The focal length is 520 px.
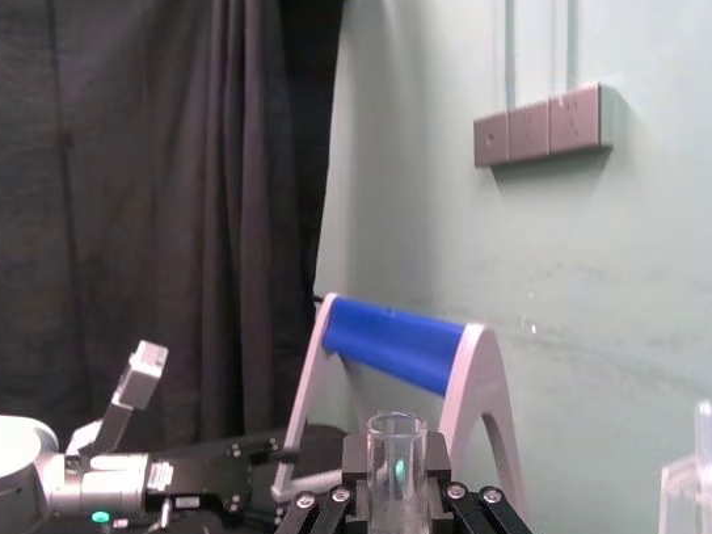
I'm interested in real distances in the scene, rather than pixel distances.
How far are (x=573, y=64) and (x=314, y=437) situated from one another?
74.9cm

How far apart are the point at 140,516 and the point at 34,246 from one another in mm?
939

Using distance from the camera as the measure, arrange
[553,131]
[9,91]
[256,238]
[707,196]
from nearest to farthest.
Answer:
[707,196] < [553,131] < [256,238] < [9,91]

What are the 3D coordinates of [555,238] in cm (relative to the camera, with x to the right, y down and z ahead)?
(32.9, -4.8, 84.8)

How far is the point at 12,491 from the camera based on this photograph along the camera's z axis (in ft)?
1.425

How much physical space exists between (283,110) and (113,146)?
1.431 feet

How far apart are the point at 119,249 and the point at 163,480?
886 millimetres

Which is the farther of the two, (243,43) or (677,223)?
(243,43)

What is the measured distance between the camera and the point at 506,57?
0.924m

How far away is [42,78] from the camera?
3.825 feet

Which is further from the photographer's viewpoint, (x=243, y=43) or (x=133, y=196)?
(x=133, y=196)

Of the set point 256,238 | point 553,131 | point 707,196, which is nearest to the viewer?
point 707,196

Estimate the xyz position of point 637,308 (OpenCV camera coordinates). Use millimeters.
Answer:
(402, 60, 726)

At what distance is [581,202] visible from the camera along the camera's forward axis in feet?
2.630

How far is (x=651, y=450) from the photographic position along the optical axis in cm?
71.3

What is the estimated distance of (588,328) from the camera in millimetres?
797

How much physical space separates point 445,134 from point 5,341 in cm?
108.8

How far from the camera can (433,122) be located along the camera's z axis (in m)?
1.113

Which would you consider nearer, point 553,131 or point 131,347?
point 553,131

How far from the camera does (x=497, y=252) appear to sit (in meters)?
0.960

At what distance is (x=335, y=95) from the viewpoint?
4.619ft

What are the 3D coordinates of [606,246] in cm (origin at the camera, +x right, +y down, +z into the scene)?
(37.6, -3.2, 76.7)

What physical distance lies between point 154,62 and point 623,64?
102.0 cm
